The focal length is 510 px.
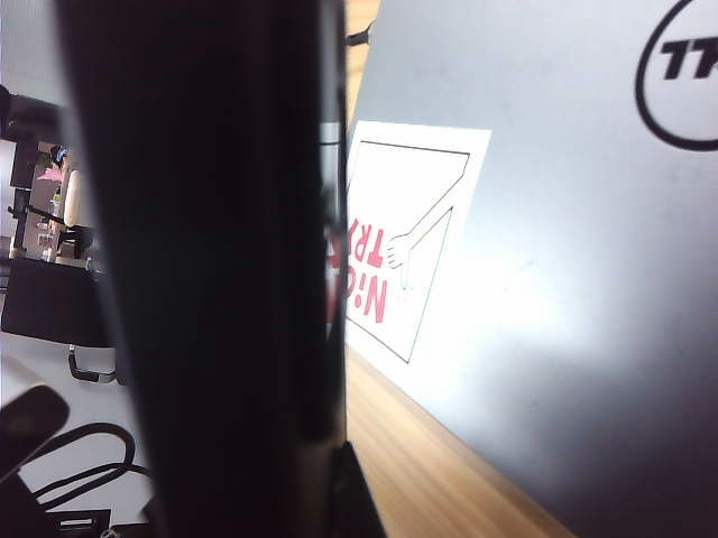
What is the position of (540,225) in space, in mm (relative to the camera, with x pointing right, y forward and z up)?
(49, 143, 12)

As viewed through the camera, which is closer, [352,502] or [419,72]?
[352,502]

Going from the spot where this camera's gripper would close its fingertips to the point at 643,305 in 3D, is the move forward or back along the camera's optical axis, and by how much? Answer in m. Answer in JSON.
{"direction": "forward", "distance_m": 0.021}

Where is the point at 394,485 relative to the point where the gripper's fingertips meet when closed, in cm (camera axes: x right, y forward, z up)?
(2.1, 12.0, -5.5)

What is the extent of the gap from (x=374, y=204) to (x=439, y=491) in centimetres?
11.7

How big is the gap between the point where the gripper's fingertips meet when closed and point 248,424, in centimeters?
4.3

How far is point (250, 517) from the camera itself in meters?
0.061

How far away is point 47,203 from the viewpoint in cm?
531.5

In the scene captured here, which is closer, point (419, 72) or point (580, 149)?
point (580, 149)

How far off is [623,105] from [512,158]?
0.035 metres

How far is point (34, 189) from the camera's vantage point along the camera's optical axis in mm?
5348

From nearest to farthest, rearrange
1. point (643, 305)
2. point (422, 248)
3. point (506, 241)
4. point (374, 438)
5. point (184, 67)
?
1. point (184, 67)
2. point (643, 305)
3. point (506, 241)
4. point (422, 248)
5. point (374, 438)

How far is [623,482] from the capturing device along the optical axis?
4.57 inches

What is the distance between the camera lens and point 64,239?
16.084 ft

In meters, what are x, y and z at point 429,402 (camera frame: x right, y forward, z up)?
(0.022, 0.174, -0.046)

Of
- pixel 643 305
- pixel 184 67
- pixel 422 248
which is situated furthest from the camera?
pixel 422 248

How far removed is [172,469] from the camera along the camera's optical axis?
2.23 inches

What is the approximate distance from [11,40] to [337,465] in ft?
16.535

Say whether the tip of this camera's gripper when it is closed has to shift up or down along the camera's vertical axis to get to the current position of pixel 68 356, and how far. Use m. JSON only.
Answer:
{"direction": "down", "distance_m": 0.464}

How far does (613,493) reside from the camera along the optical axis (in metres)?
0.118

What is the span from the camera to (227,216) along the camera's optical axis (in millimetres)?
51

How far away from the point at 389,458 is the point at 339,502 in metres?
0.150

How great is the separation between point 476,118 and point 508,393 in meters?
0.090

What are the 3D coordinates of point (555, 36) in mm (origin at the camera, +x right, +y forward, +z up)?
(55, 147, 66)

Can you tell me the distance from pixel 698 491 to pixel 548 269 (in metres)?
0.060

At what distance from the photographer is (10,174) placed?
5334 mm

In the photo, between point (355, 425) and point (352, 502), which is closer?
point (352, 502)
